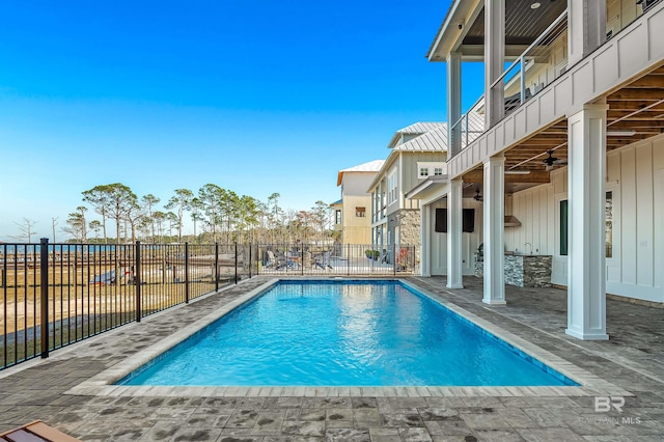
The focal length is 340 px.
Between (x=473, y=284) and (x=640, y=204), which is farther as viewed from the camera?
(x=473, y=284)

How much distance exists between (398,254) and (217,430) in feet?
44.6

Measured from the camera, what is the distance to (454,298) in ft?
26.2

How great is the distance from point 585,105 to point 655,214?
12.7ft

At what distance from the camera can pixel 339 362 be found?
15.6 ft

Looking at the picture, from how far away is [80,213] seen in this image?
47531 mm

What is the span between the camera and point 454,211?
9.37 metres

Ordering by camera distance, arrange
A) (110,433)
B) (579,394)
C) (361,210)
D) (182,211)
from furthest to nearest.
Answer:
(182,211)
(361,210)
(579,394)
(110,433)

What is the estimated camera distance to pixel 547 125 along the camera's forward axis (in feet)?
16.7

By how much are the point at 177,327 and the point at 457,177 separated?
7581 mm

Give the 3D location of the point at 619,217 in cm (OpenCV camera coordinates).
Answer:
(612, -8, 723)

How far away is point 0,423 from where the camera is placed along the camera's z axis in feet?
7.77

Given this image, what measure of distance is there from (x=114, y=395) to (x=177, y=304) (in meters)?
4.70

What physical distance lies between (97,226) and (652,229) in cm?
5931

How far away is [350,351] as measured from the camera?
519 cm

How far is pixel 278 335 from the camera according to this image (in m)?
6.10

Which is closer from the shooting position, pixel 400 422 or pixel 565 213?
pixel 400 422

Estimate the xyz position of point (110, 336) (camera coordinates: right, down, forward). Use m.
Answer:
(-3.08, 1.61, 4.73)

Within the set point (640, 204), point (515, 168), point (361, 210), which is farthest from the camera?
point (361, 210)

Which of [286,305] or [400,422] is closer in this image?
[400,422]

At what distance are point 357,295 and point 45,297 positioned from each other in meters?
7.67

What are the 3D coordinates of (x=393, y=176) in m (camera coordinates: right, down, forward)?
(3.40, -2.43, 18.70)

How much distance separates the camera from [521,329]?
5.07 meters
